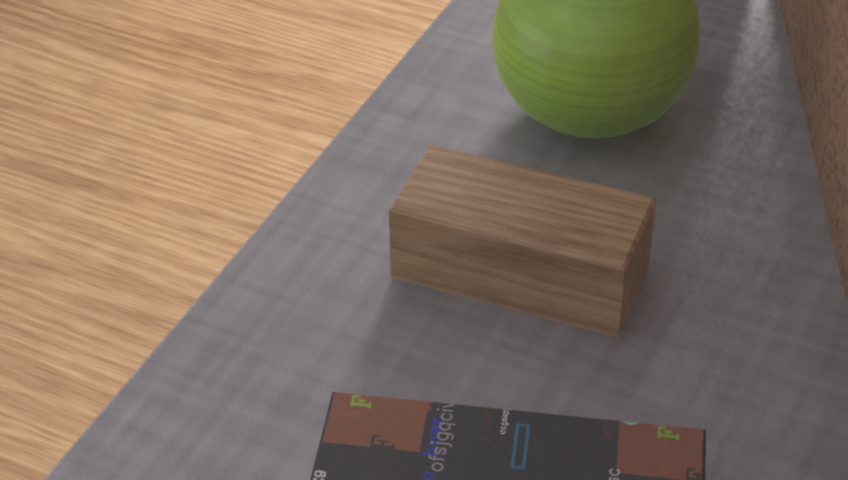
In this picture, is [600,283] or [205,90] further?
[205,90]

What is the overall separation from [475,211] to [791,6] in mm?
159

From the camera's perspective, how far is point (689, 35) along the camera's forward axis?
1.506 ft

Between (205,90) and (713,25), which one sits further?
(205,90)

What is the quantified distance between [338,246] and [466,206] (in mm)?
46

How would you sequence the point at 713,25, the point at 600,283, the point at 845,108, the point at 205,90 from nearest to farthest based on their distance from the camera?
the point at 600,283
the point at 845,108
the point at 713,25
the point at 205,90

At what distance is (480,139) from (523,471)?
16.2 cm

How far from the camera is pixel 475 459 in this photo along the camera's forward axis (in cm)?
34.9

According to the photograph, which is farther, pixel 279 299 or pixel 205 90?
pixel 205 90

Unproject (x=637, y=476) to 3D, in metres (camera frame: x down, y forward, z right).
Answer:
(0.051, 0.345, 0.046)

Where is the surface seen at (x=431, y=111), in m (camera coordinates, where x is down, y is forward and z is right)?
(-0.040, 0.498, 0.002)

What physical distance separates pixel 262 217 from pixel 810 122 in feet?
3.66

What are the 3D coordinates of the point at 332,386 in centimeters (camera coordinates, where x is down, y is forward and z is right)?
(3.8, 41.1, -2.4)

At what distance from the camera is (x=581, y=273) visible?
41.2cm

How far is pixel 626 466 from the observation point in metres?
0.35

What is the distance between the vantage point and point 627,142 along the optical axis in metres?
0.48

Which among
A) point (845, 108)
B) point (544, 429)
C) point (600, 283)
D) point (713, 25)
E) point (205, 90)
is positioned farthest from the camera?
point (205, 90)

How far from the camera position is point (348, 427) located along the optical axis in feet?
1.17

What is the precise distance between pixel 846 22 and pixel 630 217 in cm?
8.5

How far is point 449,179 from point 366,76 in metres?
1.32

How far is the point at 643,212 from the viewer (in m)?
0.42

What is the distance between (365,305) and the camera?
43.3 cm

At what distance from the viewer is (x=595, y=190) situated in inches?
16.85
